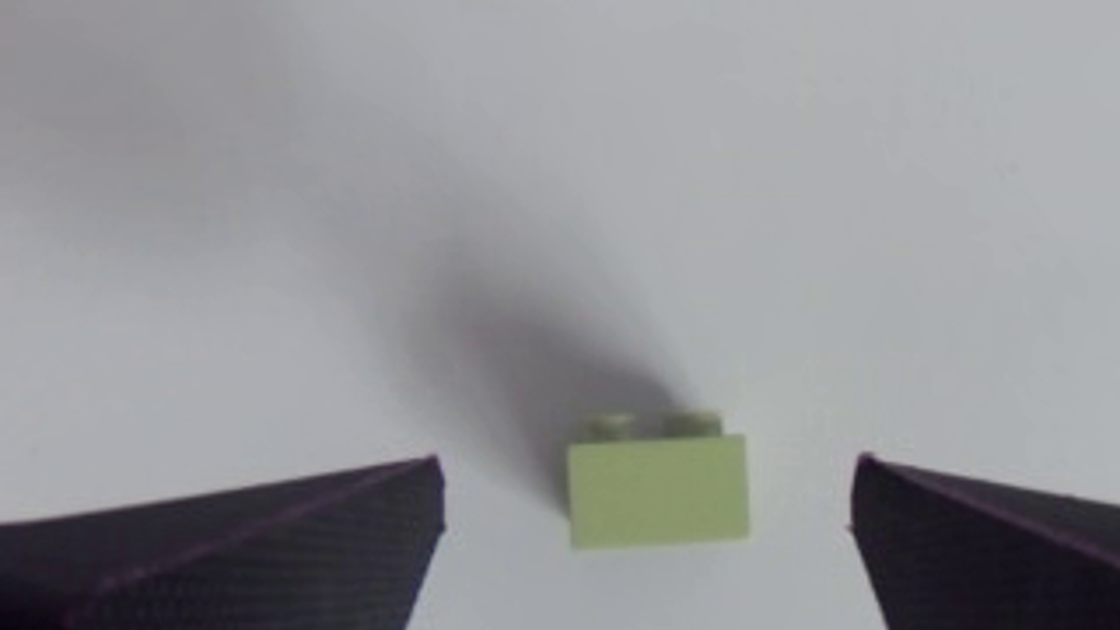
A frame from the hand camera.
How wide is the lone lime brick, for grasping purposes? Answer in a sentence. A grasp on the lone lime brick requires a jaw opening of about 1.8 cm.
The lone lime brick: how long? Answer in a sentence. The true length of the lone lime brick, not its pixel size, is 3.1 cm.
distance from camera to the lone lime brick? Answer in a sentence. From where the picture was taken, the lone lime brick is about 13.3 cm away.
